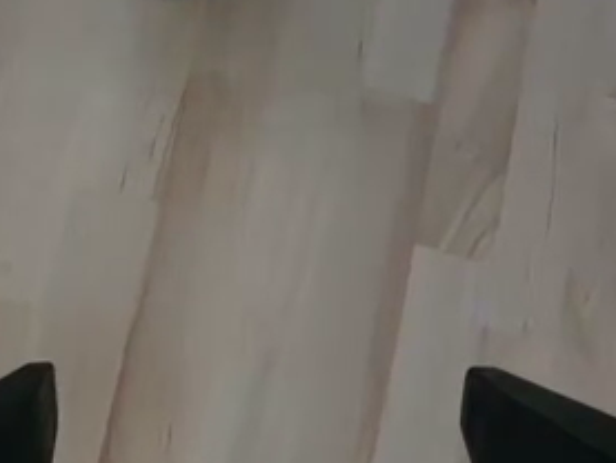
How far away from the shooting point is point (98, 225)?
13.92 inches

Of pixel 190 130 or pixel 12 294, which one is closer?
pixel 12 294

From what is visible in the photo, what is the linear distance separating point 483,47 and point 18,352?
0.306 m

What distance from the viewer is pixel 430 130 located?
1.365 ft

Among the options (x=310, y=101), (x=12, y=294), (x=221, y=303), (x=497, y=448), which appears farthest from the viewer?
(x=310, y=101)

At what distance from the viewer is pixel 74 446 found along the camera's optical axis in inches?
13.14

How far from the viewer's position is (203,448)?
35.2 cm

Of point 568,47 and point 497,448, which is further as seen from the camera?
point 568,47

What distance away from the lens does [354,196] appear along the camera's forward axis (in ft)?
1.302

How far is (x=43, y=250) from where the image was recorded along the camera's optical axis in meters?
0.343

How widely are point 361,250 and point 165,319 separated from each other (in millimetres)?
111

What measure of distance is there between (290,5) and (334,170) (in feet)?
0.306

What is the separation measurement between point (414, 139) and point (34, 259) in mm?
214

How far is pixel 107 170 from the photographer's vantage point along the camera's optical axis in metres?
0.359

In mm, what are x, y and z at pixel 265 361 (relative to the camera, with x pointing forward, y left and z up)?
(368, 23, -67)

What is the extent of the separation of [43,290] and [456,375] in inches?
8.79

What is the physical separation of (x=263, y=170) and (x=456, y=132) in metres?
0.114

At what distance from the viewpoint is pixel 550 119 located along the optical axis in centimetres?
44.0

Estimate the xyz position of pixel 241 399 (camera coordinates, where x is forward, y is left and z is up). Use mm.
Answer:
(362, 35, -86)

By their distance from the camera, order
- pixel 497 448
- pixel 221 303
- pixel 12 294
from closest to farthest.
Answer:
pixel 497 448
pixel 12 294
pixel 221 303

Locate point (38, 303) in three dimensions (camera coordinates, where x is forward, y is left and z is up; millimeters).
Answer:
(339, 133, -35)

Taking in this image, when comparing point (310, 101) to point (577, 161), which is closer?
point (310, 101)

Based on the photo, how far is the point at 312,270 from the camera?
1.258 feet
